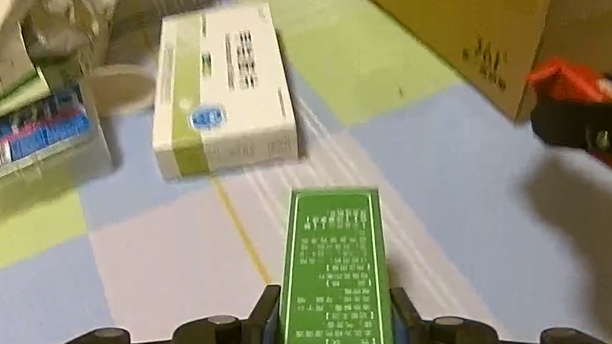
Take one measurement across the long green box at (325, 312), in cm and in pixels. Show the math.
True span ~ 2.8 cm
Edge pixels: (279, 310), (392, 315)
Apparent span = sqrt((392 - 279)**2 + (315 - 310)**2) = 113 px
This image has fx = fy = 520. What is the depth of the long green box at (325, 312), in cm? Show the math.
Depth = focal length * true span / apparent span = 520 * 2.8 / 113 = 12.9 cm
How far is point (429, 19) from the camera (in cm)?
30.4
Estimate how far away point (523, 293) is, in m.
0.209
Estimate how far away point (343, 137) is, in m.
0.269
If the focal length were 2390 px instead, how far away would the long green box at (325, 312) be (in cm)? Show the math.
Depth = focal length * true span / apparent span = 2390 * 2.8 / 113 = 59.2 cm
